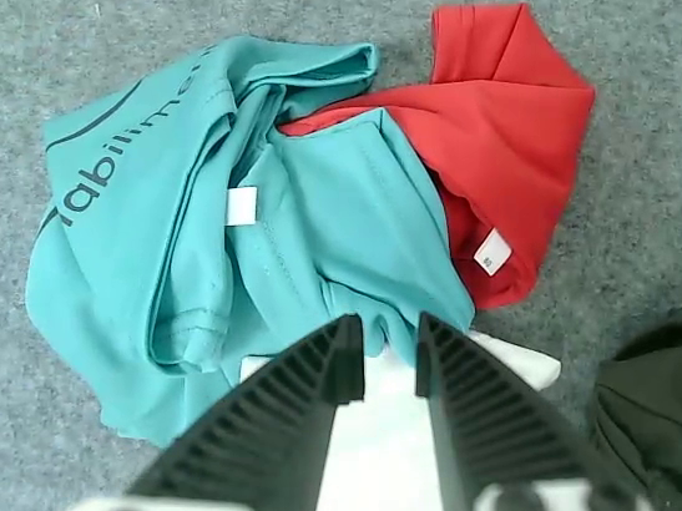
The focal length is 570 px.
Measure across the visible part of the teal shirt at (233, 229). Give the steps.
Physical span ≈ 14.7 cm
Edges: (27, 297), (423, 167)
Apparent span = √((423 − 27)² + (297 − 167)²) = 417 px
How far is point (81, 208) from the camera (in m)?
0.197
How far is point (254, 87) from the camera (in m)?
0.201
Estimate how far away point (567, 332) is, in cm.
25.3
